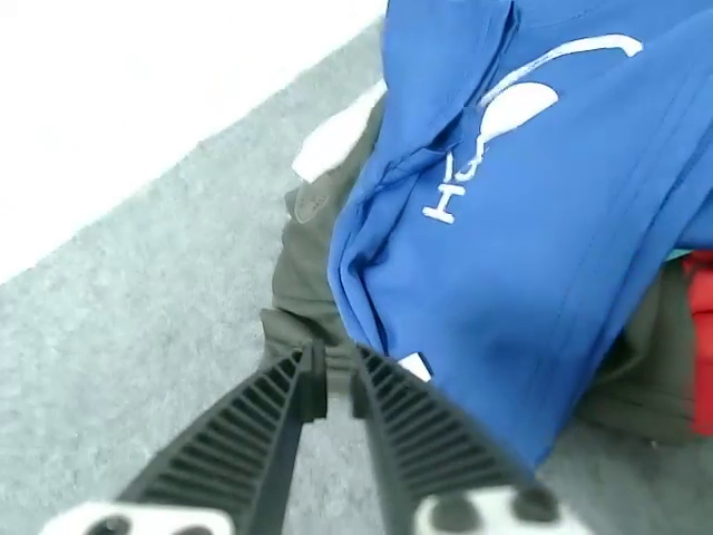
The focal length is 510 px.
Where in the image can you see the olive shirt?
(306, 261)

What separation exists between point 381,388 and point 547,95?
201 millimetres

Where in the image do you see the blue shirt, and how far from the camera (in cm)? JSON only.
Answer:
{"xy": [534, 201], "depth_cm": 23.3}

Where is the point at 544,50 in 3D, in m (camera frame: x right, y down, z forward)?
(0.104, -0.112, 0.268)

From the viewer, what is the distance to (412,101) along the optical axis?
0.28m

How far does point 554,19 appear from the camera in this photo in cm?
27.2

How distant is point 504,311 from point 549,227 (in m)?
0.04

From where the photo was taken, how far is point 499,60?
0.902ft

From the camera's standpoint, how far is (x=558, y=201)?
0.23 m

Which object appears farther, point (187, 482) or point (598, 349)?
point (598, 349)

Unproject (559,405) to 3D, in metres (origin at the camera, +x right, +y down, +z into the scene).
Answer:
(0.087, 0.058, 0.209)

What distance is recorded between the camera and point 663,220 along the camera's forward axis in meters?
0.21

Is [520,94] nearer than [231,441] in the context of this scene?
No

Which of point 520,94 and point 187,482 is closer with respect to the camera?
point 187,482

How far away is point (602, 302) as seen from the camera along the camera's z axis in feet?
0.69

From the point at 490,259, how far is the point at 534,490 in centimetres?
16.5

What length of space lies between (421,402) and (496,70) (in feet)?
0.74

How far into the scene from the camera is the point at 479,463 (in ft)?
0.28

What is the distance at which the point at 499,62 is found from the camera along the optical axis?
27.4 cm
